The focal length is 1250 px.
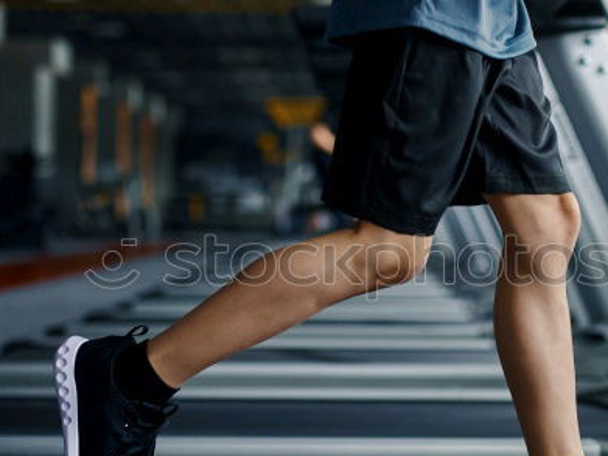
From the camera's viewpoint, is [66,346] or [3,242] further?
[3,242]

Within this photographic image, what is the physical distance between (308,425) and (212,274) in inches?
279

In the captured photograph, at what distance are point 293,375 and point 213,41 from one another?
19.2m

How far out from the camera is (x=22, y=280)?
899 centimetres

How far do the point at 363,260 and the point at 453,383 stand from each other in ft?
6.51

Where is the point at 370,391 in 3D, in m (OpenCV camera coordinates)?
(0.17, 0.42, 3.21)

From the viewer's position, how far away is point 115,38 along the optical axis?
2219cm

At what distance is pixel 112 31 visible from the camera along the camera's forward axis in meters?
21.4

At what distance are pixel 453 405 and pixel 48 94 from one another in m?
19.5

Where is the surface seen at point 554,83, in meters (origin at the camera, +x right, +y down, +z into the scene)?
(0.63, -0.36, 3.15)

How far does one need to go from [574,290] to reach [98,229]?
53.3ft

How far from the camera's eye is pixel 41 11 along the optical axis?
1947 centimetres

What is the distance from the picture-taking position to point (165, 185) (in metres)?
35.6

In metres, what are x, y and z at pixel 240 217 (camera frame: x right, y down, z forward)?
(-1.27, -0.21, 25.21)

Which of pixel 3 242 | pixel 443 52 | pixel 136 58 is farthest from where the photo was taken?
pixel 136 58

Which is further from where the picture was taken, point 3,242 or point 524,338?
point 3,242

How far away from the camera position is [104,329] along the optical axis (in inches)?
167

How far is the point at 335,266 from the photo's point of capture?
145 centimetres

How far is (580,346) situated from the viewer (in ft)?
13.6

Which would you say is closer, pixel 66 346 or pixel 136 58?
pixel 66 346

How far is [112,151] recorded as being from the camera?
2721 centimetres

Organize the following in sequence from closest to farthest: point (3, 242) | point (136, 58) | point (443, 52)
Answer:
point (443, 52), point (3, 242), point (136, 58)

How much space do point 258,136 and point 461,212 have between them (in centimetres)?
2646
